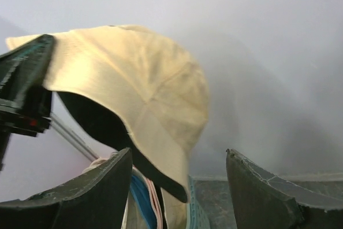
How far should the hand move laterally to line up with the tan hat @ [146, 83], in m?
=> Should be 0.036 meters left.
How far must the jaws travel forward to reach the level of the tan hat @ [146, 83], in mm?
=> 115 millimeters.
